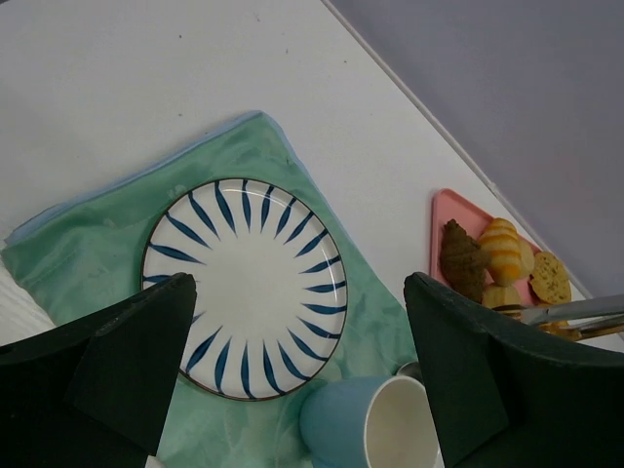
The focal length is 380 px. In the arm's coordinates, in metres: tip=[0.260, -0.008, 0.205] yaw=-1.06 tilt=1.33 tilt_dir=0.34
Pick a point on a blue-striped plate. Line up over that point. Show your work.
Blue-striped plate: pixel (260, 255)
Going straight down, the gripper lands at: (171, 337)
Offset right in the image ≈ 0.072 m
Offset up in the image ≈ 0.082 m
Image right, in the arm's axes = (cos(yaw), sin(yaw)) = (cos(-1.06), sin(-1.06)) = (0.489, -0.872)
Image up, in the arm's axes = (-sin(yaw), cos(yaw)) = (0.872, 0.489)
Move = offset right × image right + offset up × image up = 0.072 × (0.489, -0.872) + 0.082 × (0.872, 0.489) = (0.107, -0.023) m
New position = tip + move = (0.260, -0.008) + (0.107, -0.023) = (0.367, -0.031) m
Distance to move = √(0.107² + (-0.023)²) = 0.109 m
Lined up before moving (within 0.02 m)? 0.109 ≥ 0.02, so no
